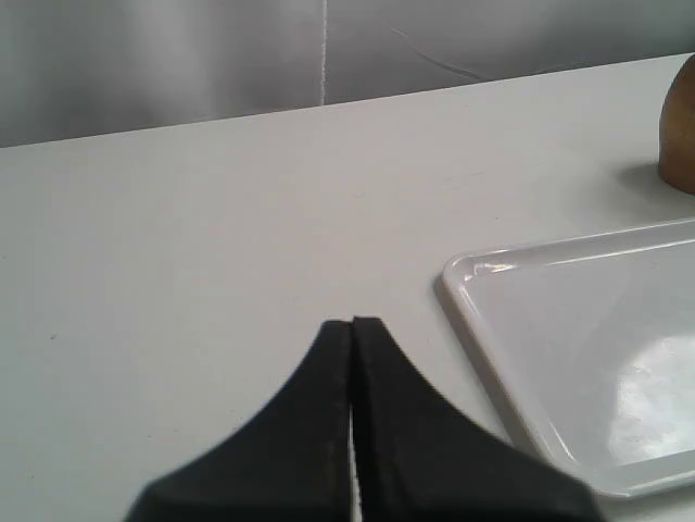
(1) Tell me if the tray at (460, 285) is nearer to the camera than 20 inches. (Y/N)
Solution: Y
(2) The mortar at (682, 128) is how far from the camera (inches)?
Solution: 16.3 inches
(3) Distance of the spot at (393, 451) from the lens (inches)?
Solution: 2.6 inches
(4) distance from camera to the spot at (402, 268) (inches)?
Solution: 15.5 inches
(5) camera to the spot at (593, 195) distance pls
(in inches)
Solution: 17.3 inches
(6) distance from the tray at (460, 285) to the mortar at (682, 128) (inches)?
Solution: 8.6 inches
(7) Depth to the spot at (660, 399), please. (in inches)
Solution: 11.6 inches
